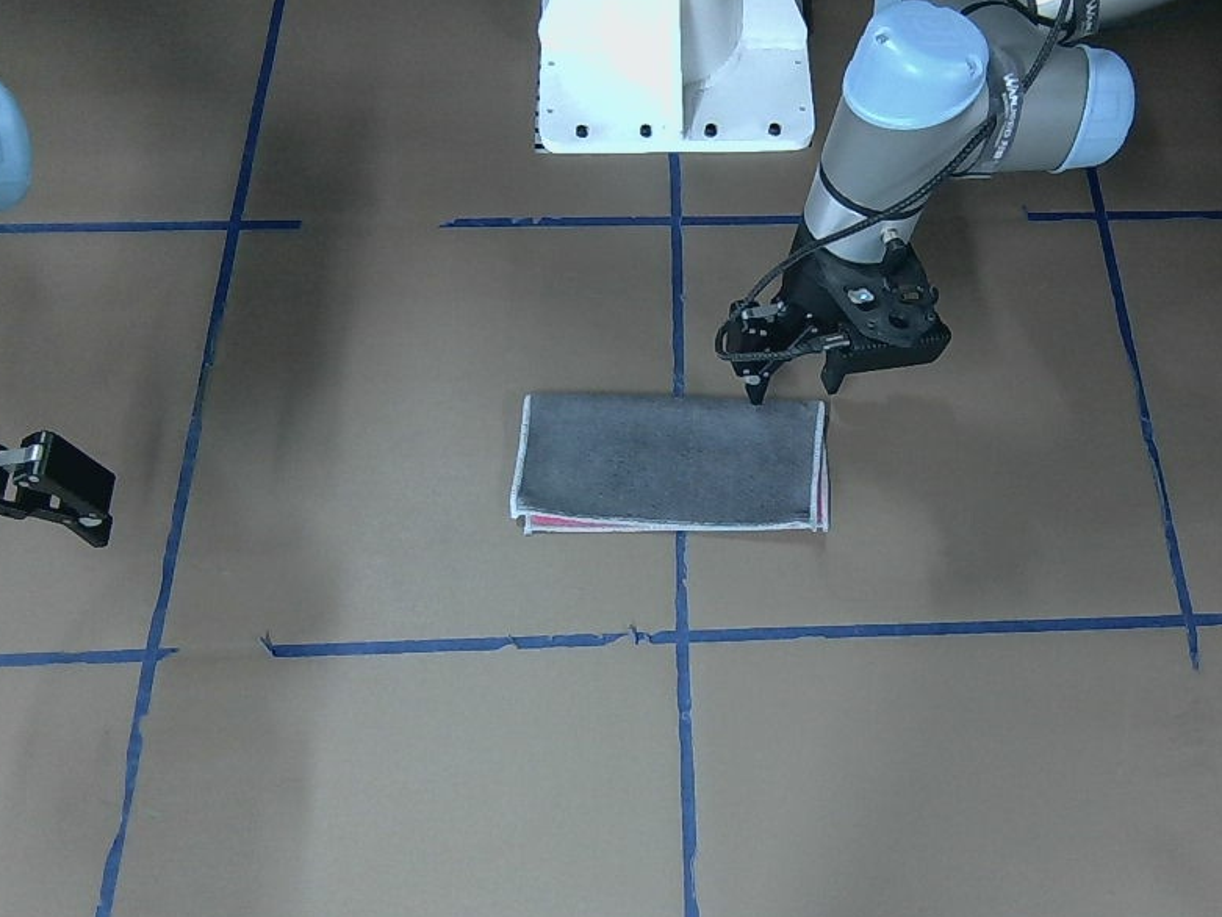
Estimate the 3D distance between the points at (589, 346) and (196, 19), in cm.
55.2
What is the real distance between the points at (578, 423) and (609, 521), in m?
0.091
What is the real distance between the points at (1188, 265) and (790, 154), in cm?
38.7
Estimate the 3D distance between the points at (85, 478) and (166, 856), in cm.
29.9
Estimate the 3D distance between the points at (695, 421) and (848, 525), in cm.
15.3
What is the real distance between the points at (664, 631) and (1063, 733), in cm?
31.3
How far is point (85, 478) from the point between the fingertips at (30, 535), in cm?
10.0
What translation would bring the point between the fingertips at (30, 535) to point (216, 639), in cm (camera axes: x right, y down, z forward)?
4.2, 8.2, 14.7
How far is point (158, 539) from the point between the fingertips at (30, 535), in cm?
17.8
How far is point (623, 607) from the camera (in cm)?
84.1
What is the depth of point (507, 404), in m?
0.914
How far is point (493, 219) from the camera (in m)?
0.988
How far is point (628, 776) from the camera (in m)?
0.791
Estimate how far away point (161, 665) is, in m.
0.809
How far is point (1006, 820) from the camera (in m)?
0.788
